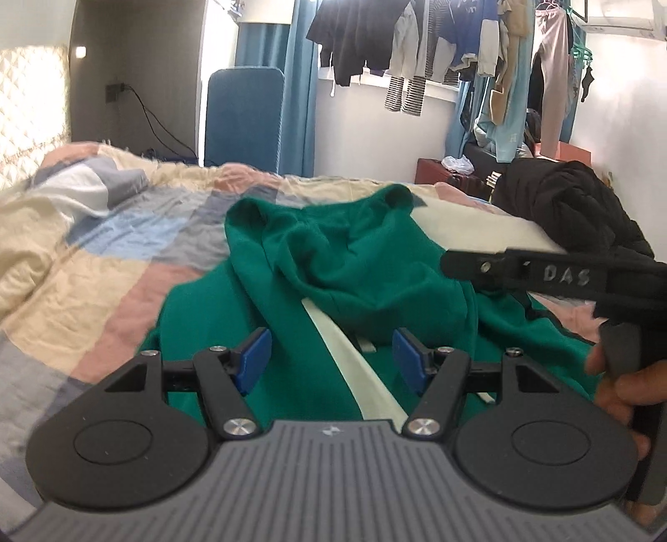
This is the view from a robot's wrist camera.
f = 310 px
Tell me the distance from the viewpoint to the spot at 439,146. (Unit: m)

2.575 m.

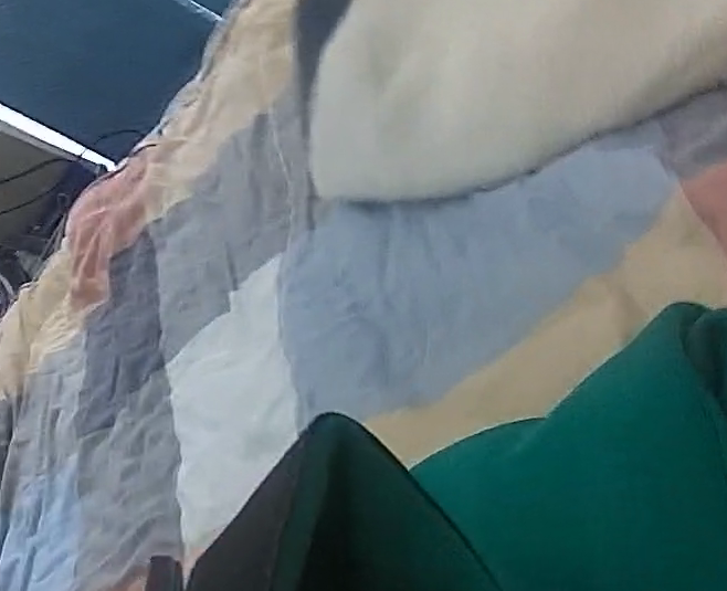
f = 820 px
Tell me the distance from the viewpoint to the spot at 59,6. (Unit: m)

1.418 m.

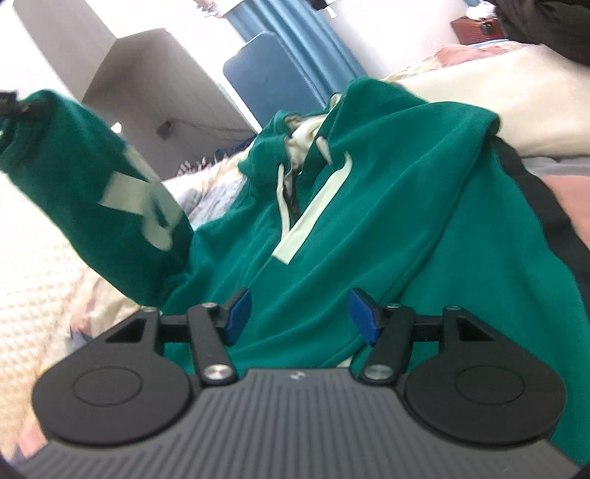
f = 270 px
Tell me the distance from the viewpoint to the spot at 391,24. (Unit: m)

1.709 m.

